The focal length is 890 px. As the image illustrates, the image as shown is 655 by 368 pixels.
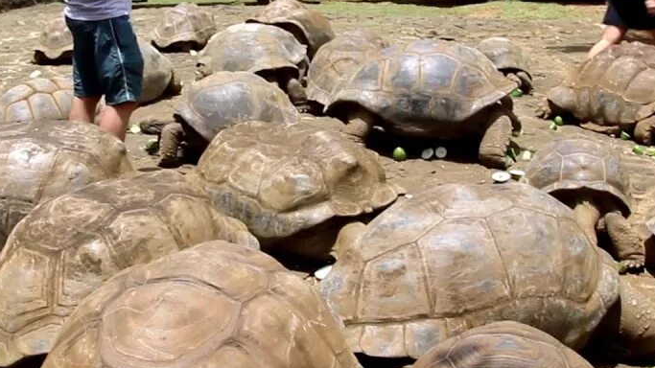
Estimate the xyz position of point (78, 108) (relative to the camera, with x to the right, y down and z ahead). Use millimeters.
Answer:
(-1691, -509, 5948)

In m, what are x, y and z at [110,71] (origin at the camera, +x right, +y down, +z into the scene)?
(-1.40, -0.73, 5.69)

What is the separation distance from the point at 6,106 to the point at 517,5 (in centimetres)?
1160

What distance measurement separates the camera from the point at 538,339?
3.28 metres

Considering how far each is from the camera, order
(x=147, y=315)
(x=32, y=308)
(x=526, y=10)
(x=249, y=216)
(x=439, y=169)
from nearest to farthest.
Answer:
(x=147, y=315), (x=32, y=308), (x=249, y=216), (x=439, y=169), (x=526, y=10)

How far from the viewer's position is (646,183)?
6.75m

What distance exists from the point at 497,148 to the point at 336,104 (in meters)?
1.36

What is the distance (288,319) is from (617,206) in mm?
3156

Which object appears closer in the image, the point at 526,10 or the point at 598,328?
the point at 598,328

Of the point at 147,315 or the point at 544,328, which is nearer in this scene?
the point at 147,315

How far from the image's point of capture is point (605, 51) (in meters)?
8.13

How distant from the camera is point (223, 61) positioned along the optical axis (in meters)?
8.65

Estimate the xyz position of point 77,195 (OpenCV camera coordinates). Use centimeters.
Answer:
(-118, 5, 417)

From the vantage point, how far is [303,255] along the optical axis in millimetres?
5271

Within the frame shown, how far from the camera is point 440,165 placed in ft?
23.4

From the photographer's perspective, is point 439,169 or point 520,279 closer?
point 520,279

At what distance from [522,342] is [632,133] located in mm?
5048

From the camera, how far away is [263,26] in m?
9.07

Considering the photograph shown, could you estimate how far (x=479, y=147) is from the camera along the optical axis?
7.07m

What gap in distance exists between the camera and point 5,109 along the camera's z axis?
6.71 meters

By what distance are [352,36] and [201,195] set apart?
4732 mm

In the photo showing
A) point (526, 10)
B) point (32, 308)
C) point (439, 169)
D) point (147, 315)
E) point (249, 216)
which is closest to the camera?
point (147, 315)

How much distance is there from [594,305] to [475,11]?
478 inches
